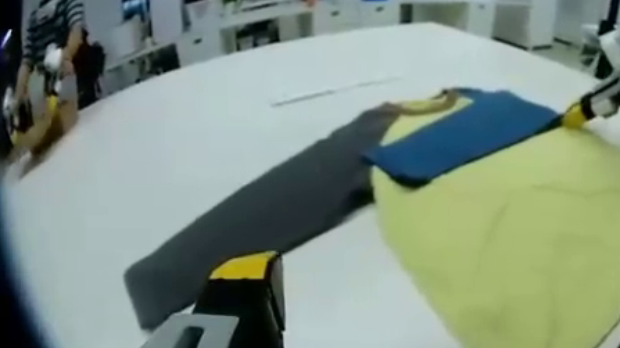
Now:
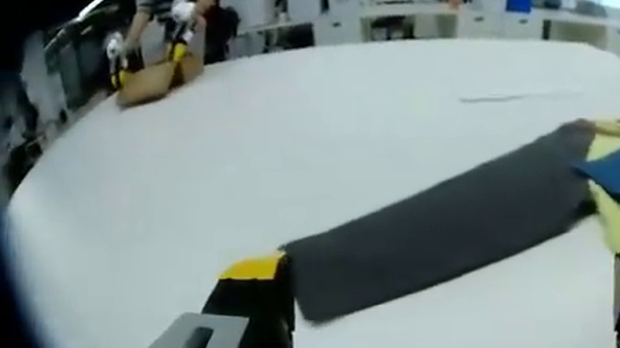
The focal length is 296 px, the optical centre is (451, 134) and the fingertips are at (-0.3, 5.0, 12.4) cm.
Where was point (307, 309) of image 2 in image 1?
[141, 319]
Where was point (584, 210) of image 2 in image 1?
[359, 200]
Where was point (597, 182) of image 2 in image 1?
[381, 167]
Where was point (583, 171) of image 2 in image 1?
[369, 158]
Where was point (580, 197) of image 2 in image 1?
[353, 187]
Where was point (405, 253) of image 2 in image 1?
[201, 261]
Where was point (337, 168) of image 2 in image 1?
[166, 191]
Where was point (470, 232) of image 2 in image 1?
[250, 236]
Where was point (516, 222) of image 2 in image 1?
[291, 221]
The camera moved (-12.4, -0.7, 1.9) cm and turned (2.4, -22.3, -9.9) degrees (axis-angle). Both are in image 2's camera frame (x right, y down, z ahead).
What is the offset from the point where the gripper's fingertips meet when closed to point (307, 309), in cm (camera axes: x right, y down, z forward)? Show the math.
Match in image 1: (141, 319)
Lens distortion: too large to triangulate
Estimated depth: about 17.3 cm
Right of the camera: about -10.8 cm
Down from the camera: about 13.1 cm
Offset = (right, down, depth) - fingertips = (-10.8, 13.1, 17.3) - (-0.3, 5.0, 12.4) = (-10.5, 8.1, 4.9) cm
If I closed now, would that point be between the fingertips? no
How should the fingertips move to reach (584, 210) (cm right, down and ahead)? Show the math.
Match in image 1: (359, 200)
Lens distortion: too large to triangulate
Estimated depth: about 27.7 cm
Right of the camera: about 13.8 cm
Down from the camera: about 7.9 cm
Offset = (right, down, depth) - fingertips = (13.8, 7.9, 27.7) - (-0.3, 5.0, 12.4) = (14.1, 2.9, 15.3) cm
If I closed now, would that point be between the fingertips? no
